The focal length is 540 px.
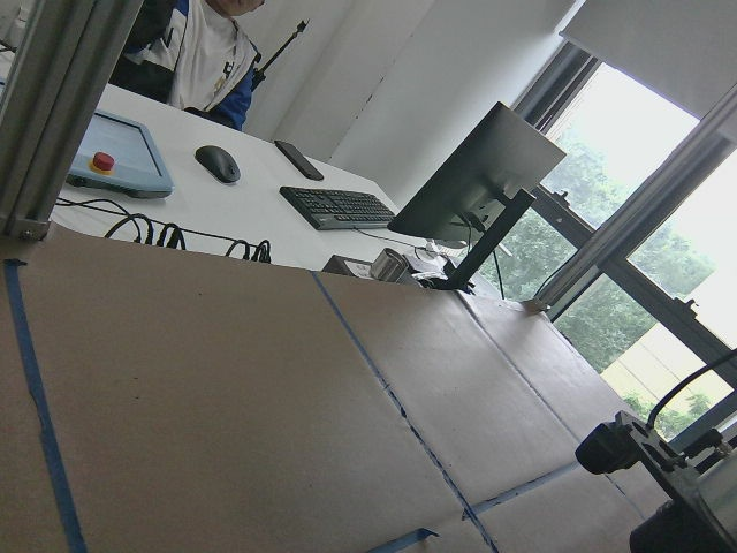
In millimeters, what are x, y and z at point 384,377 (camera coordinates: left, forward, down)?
(-20, 705, 129)

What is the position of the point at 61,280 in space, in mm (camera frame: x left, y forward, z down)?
(286, 497, 1)

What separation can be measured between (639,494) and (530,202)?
0.615m

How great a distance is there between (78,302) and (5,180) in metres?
0.120

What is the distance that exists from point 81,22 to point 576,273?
1217 mm

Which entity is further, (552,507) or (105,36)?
(552,507)

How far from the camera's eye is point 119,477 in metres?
0.387

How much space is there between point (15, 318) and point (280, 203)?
0.795 metres

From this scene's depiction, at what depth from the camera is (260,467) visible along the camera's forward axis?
1.545 feet

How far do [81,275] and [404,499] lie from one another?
1.279 ft

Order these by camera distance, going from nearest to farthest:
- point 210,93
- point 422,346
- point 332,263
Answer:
point 422,346
point 332,263
point 210,93

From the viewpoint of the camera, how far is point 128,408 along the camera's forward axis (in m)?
0.436

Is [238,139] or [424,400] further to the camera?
[238,139]

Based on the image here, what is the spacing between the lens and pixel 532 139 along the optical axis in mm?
1147

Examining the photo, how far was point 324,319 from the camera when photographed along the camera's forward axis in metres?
0.724

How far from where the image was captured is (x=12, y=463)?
1.149 feet

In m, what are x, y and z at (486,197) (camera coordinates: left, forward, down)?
(-0.267, 1.217, -0.186)

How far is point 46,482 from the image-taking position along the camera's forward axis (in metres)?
0.354

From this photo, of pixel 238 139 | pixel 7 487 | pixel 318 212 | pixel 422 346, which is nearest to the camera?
pixel 7 487

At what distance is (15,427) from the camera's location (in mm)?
369

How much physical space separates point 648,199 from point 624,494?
0.717 meters

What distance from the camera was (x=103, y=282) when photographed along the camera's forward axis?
1.729ft
